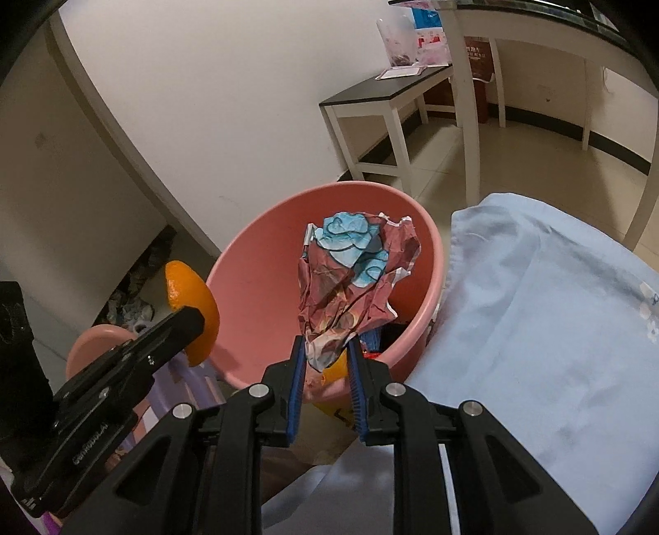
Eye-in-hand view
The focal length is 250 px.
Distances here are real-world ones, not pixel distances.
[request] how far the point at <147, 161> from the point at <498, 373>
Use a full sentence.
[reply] Taking depth into account, the point at <147, 161> and the point at <498, 373> are 78.0 centimeters apart.
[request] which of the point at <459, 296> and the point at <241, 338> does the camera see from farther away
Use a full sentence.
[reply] Given the point at <459, 296> and the point at <241, 338>, the farther one from the lens is the point at <241, 338>.
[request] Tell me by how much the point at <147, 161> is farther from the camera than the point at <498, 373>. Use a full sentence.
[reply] Relative to the camera, the point at <147, 161> is deeper than the point at <498, 373> by 35.8 centimeters.
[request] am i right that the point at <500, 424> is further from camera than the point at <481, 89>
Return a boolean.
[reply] false
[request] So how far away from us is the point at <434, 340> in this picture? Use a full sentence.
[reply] The point at <434, 340> is at a depth of 15.8 centimeters.
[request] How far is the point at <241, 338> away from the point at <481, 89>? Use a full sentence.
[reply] The point at <241, 338> and the point at <481, 89> are 176.4 centimeters apart.
